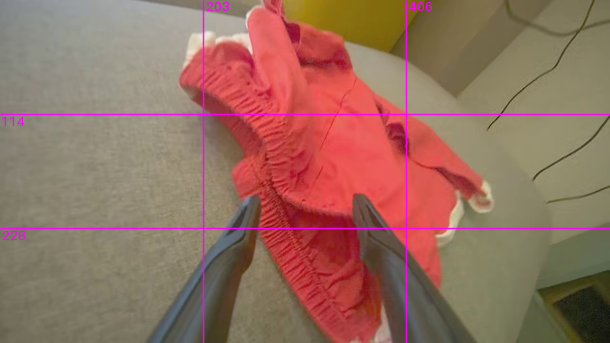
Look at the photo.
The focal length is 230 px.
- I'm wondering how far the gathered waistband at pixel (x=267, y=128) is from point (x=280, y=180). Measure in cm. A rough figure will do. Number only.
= 3
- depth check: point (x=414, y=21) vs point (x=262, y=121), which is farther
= point (x=414, y=21)
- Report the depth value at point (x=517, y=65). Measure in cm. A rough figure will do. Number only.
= 61
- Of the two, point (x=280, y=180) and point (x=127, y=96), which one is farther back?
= point (x=127, y=96)
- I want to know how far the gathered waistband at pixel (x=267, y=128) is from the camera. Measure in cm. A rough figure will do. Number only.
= 14
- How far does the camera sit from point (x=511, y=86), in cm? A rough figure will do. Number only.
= 64
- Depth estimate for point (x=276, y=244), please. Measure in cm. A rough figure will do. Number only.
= 13
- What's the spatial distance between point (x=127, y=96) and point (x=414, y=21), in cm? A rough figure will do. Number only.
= 67
